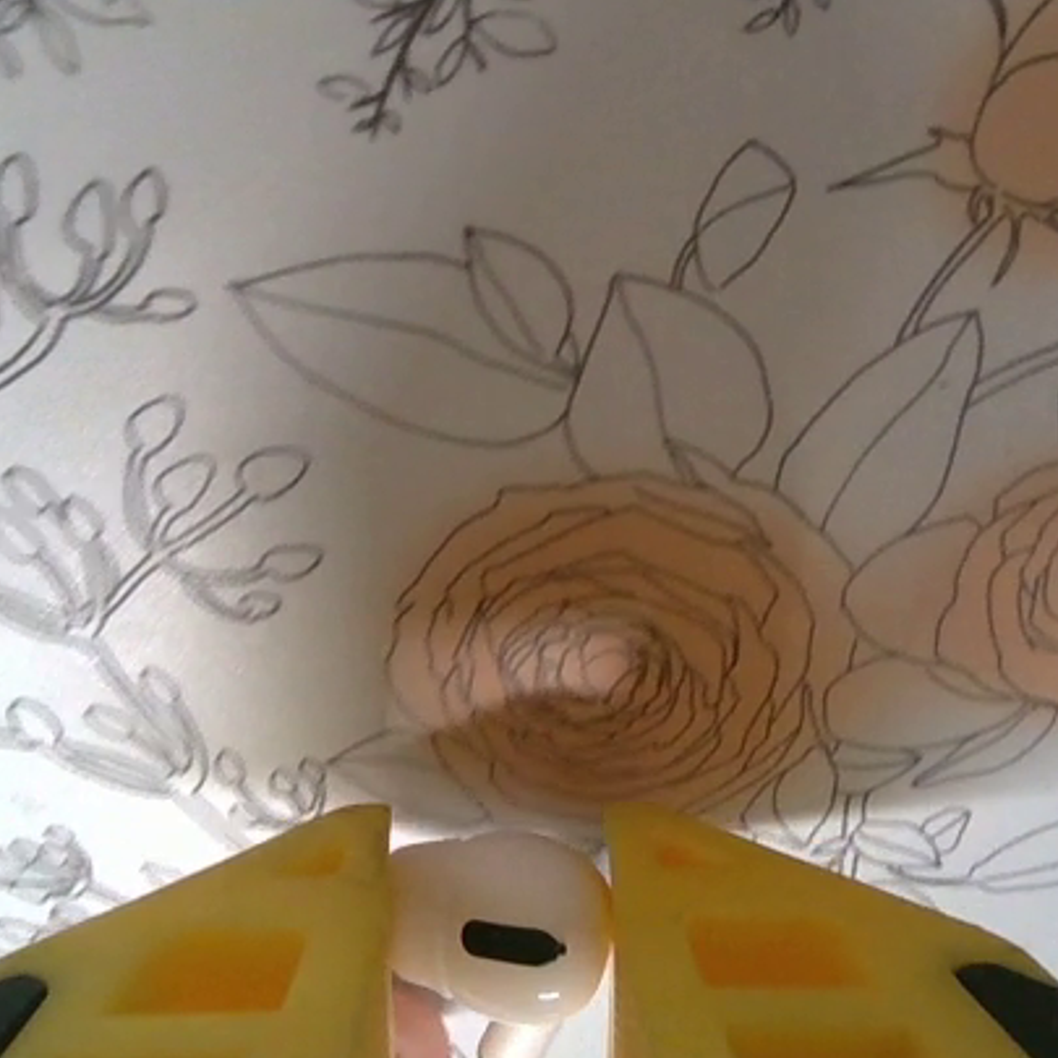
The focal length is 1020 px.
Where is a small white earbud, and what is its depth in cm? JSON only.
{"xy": [502, 913], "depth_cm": 8.7}
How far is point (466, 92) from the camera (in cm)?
6.7
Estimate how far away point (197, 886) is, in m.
0.075
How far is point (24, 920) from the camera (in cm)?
10.9
